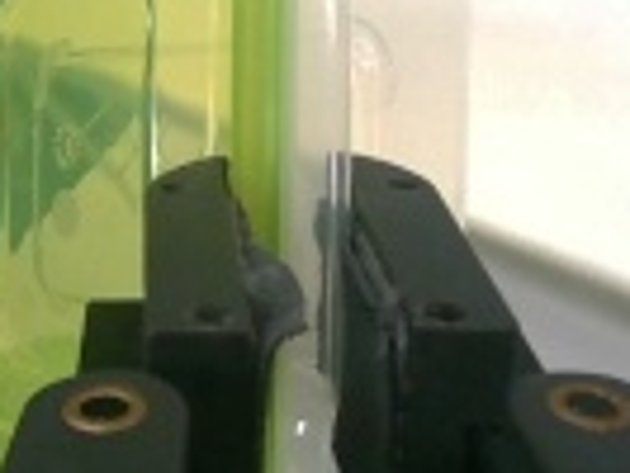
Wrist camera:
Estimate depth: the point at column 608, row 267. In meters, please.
0.383 meters
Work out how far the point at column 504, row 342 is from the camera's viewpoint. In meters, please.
0.078 meters
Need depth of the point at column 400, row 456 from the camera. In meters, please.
0.080 meters
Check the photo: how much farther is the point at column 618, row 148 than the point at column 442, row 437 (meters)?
0.292 meters
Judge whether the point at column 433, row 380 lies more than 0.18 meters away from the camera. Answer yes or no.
no
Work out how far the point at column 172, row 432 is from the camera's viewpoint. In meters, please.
0.069 meters
